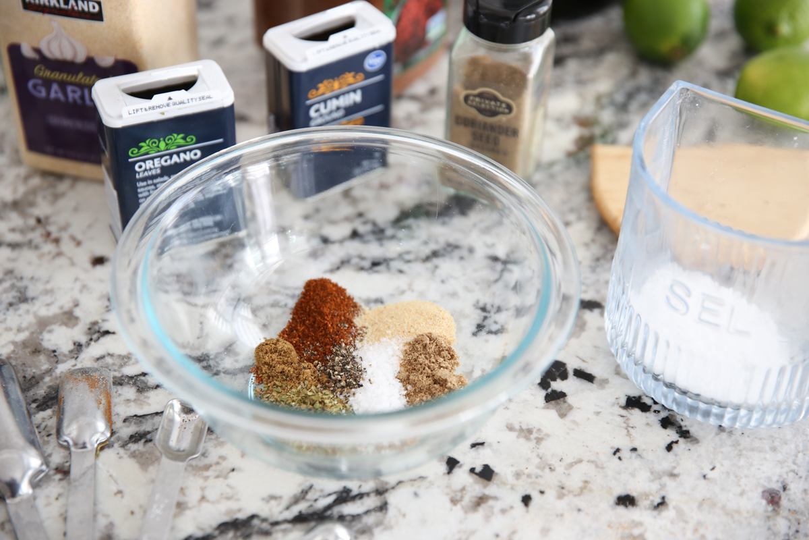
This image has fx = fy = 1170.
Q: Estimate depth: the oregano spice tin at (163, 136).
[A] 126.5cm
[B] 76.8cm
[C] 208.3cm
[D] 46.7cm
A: [D]
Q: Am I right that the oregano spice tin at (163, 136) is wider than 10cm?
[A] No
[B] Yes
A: [A]
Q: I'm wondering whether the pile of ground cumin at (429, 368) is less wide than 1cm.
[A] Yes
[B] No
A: [B]
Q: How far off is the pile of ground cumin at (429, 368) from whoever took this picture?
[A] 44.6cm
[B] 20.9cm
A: [A]
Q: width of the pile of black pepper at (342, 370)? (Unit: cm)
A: 1.8cm
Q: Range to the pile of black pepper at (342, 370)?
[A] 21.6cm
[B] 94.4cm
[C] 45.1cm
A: [C]
